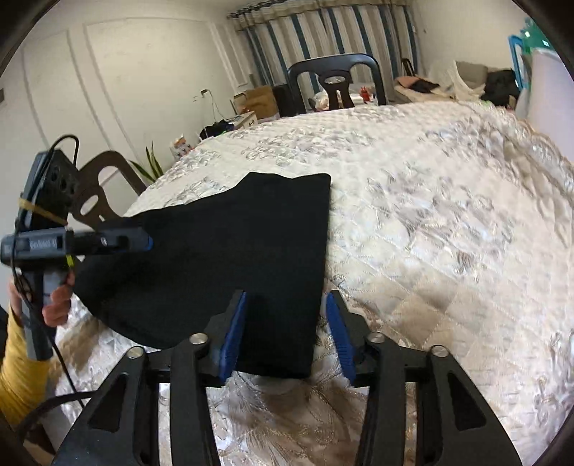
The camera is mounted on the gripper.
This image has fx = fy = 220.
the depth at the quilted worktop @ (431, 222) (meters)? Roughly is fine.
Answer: Around 0.16 meters.
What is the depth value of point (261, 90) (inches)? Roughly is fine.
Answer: Point (261, 90) sits about 111 inches away.
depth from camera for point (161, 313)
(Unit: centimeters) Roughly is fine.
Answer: That's 16 centimeters.
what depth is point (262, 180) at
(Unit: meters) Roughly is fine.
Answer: Roughly 0.26 meters.
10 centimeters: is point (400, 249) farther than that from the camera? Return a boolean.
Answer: true
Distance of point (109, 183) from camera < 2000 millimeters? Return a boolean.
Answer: true
